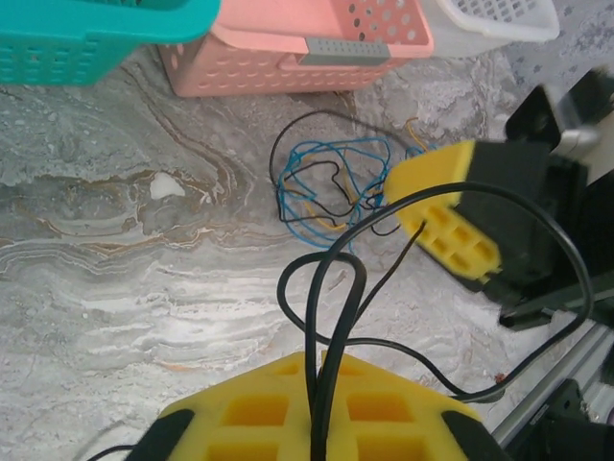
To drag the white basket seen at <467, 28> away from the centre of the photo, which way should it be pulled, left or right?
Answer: right
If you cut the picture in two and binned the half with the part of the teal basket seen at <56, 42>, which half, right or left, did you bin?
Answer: left
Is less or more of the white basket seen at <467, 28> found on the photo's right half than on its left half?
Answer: more
